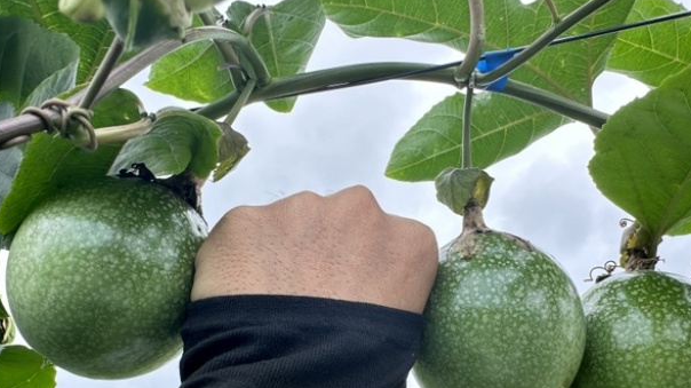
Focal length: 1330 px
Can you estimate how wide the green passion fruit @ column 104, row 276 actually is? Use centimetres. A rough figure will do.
8
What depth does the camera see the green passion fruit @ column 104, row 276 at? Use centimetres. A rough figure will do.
48
